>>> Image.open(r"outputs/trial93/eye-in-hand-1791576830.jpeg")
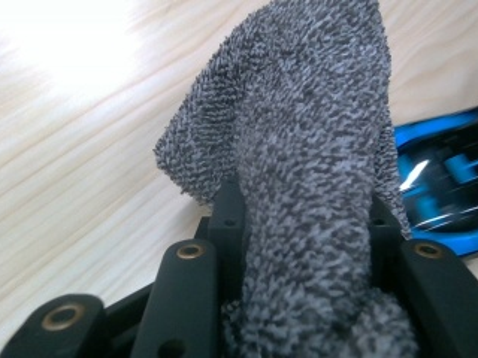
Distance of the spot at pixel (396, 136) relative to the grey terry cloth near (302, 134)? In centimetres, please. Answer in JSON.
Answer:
{"answer_cm": 9.3}
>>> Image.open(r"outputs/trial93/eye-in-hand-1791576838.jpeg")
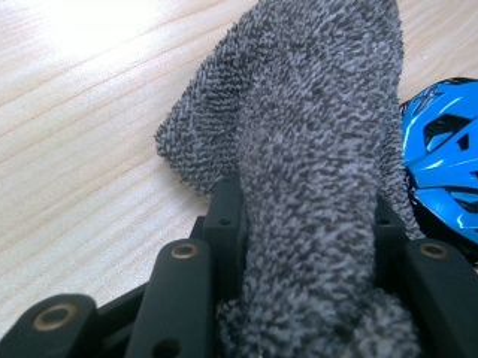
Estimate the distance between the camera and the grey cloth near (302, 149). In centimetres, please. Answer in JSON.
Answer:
{"answer_cm": 6.8}
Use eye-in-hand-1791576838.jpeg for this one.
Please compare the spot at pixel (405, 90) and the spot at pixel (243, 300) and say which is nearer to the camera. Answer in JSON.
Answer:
{"answer": "spot at pixel (243, 300)"}
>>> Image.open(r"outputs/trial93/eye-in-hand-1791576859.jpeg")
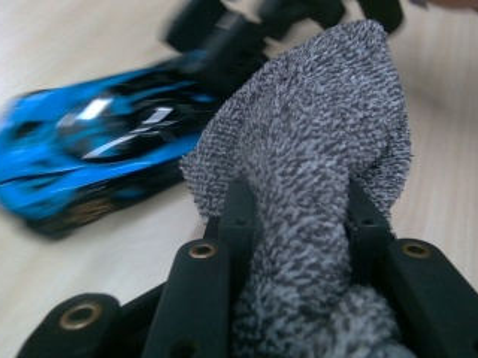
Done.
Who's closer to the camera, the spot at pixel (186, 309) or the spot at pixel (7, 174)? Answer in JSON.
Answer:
{"answer": "spot at pixel (186, 309)"}
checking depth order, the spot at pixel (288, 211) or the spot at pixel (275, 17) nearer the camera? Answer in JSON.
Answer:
{"answer": "spot at pixel (288, 211)"}
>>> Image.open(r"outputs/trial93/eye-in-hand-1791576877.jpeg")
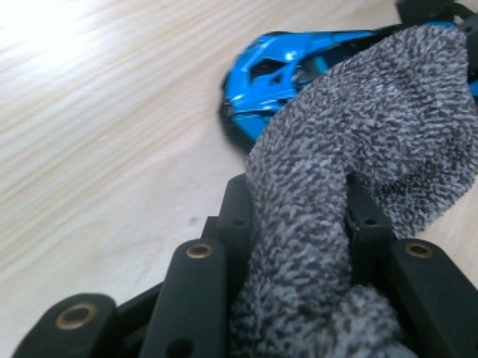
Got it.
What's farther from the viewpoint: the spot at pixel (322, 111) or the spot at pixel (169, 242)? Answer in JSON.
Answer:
{"answer": "spot at pixel (169, 242)"}
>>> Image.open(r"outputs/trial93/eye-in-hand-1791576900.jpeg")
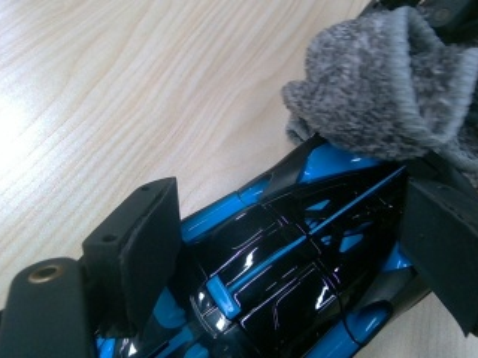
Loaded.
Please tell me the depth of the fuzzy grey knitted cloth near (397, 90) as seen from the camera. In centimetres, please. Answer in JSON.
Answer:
{"answer_cm": 9.6}
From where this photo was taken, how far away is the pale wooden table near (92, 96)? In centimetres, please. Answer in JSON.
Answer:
{"answer_cm": 18.4}
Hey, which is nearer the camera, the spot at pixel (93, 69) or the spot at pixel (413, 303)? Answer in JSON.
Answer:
{"answer": "spot at pixel (413, 303)"}
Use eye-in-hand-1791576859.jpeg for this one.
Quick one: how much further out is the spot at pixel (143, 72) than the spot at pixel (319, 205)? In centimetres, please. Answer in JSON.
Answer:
{"answer_cm": 10.1}
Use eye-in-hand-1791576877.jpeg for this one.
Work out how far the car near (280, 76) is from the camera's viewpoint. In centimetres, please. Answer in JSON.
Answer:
{"answer_cm": 14.7}
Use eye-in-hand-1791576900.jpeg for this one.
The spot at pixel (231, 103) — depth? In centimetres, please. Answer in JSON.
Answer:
{"answer_cm": 17.9}
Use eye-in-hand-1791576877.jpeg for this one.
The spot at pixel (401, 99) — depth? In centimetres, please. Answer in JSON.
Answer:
{"answer_cm": 8.0}
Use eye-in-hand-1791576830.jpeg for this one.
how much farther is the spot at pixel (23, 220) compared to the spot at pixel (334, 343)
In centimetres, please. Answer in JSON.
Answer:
{"answer_cm": 8.9}
